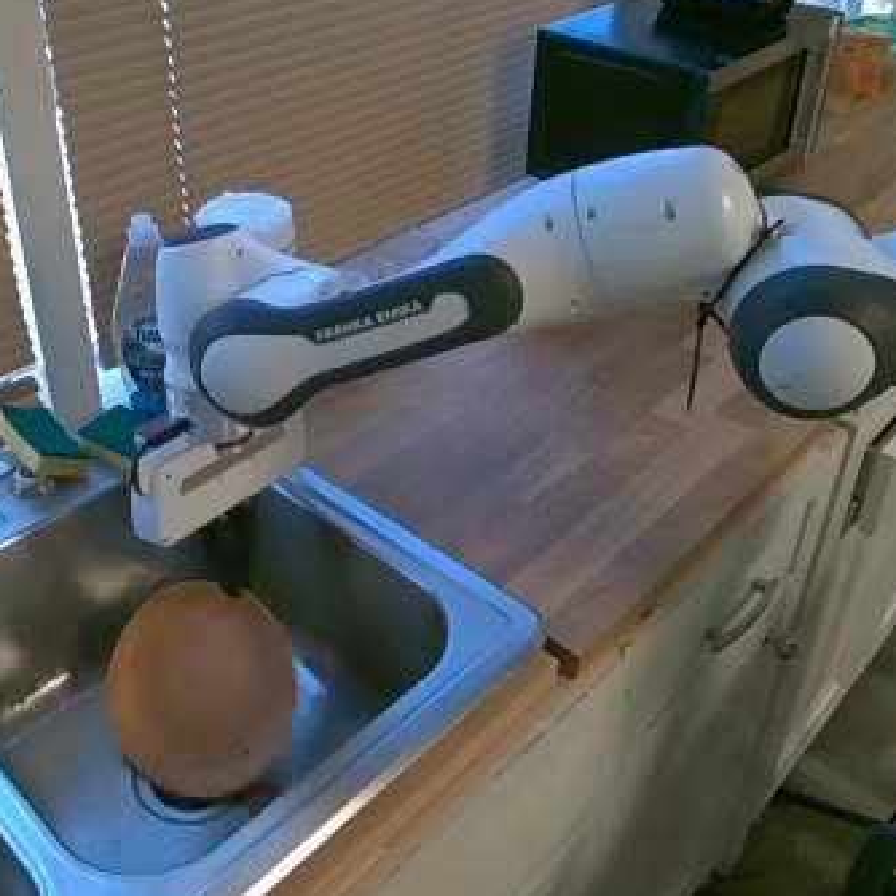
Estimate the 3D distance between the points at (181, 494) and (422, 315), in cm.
29.2
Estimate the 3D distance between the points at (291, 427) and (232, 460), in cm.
8.0
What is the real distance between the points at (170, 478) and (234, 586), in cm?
16.0
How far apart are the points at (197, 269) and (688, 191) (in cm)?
38.6
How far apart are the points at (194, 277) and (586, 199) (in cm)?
32.2
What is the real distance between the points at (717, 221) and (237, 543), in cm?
52.3
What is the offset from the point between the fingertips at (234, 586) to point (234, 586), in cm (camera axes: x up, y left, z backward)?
0.4, -0.2, 1.6
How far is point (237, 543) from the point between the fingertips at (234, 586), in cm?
4.9
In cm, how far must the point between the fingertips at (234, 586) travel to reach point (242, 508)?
8.2
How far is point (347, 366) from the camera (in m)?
0.781
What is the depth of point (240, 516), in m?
0.996
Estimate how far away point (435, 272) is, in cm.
75.5
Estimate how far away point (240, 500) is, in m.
0.992
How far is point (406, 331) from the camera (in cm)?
76.5
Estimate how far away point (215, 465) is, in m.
0.951
